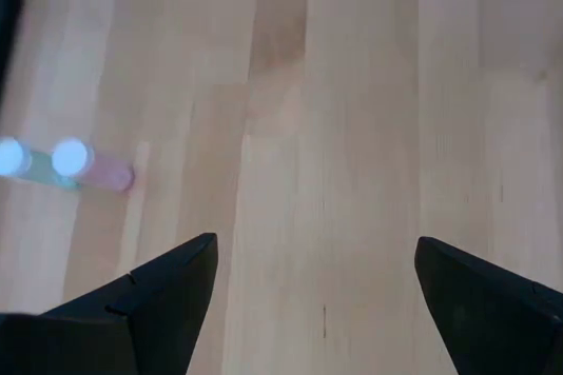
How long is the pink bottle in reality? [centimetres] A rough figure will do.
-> 6 centimeters
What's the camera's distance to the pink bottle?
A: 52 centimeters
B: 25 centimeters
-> B
